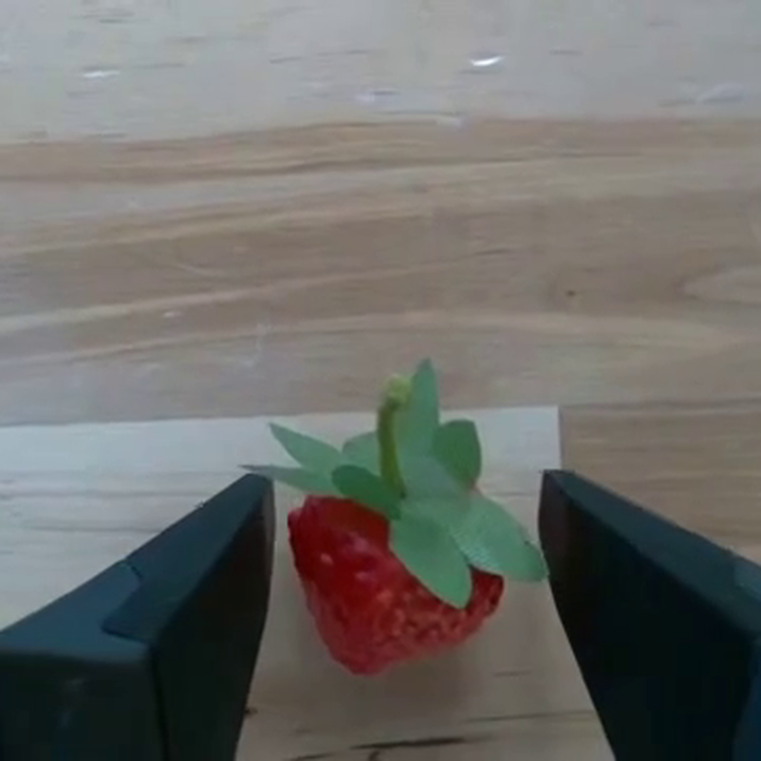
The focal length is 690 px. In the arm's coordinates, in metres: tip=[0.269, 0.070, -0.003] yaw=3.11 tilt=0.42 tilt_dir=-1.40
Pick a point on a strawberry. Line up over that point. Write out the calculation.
Strawberry: pixel (381, 582)
Where the gripper would land: (418, 502)
Offset right in the picture: about -0.005 m
Offset up in the picture: about -0.009 m
Picture right, in the arm's axes = (cos(yaw), sin(yaw)) = (cos(3.11), sin(3.11)) = (-1.000, 0.032)
Picture up, in the arm's axes = (-sin(yaw), cos(yaw)) = (-0.032, -1.000)
Move = offset right * picture right + offset up * picture up = -0.005 * (-1.000, 0.032) + (-0.009) * (-0.032, -1.000) = (0.005, 0.009) m
Goal = tip + move = (0.269, 0.070) + (0.005, 0.009) = (0.274, 0.079) m
Length of the move = sqrt(0.005^2 + 0.009^2) = 0.010 m
Already lined up (within 0.02 m)? 0.010 < 0.02, so yes
